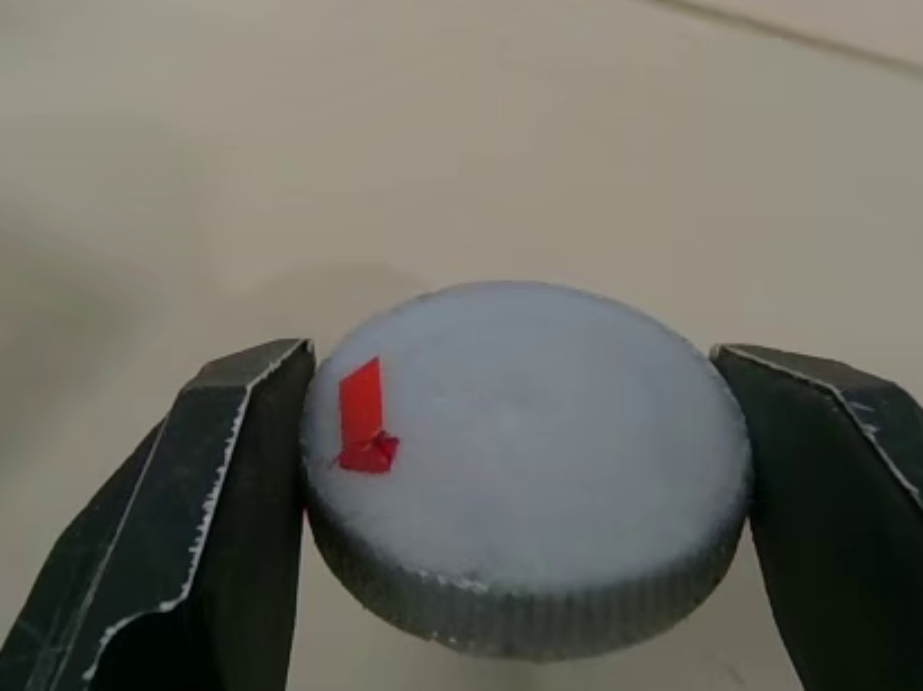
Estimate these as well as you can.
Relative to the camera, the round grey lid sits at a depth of 8 centimeters.
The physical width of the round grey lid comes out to 4 centimeters.
